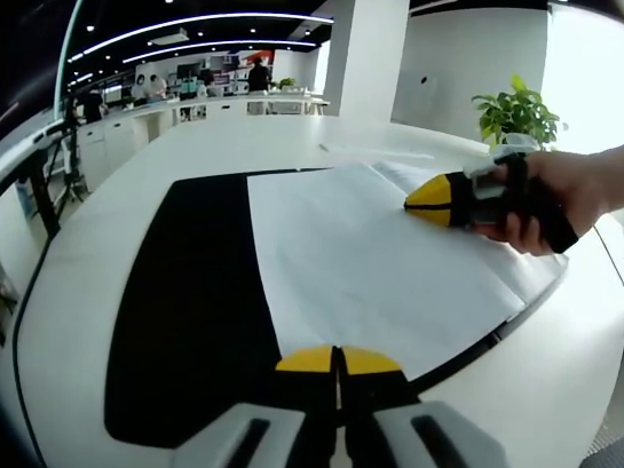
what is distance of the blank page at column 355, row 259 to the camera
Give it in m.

About 0.183m

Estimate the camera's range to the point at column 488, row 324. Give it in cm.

About 12.4cm

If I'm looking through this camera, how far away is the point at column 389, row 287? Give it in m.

About 0.157m

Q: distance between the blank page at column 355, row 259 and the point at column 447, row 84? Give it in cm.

About 333.7cm

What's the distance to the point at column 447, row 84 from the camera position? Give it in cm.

About 230.6cm

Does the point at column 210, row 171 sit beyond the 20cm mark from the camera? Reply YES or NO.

YES

